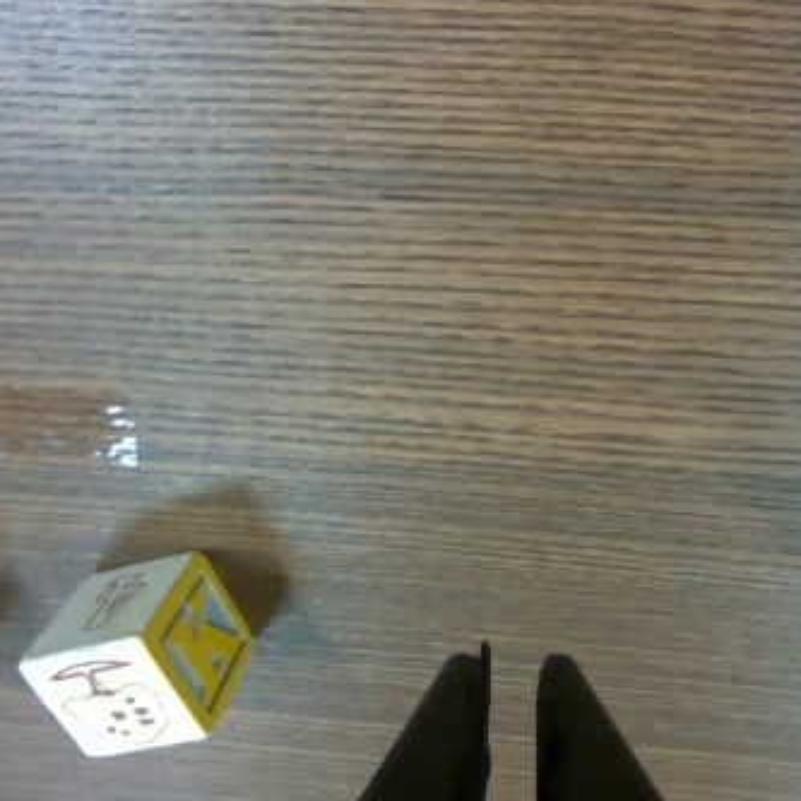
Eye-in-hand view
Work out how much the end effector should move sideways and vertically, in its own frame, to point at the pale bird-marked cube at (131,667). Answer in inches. It's 3.0 inches left and 1.6 inches down in the gripper's frame.
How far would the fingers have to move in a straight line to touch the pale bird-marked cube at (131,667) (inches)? I estimate 3.8 inches.
